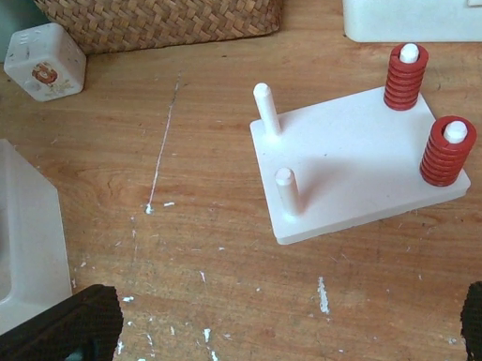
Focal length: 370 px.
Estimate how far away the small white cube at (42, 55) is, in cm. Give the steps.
True span ≈ 7.5 cm
Edges: (35, 27), (54, 98)
Apparent span = √((54 - 35)² + (98 - 27)²) = 73 px
Distance = focal length · true span / apparent span = 370 · 7.5 / 73 = 38.0 cm
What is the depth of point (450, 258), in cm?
27.2
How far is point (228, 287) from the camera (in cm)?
28.4
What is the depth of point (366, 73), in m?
0.374
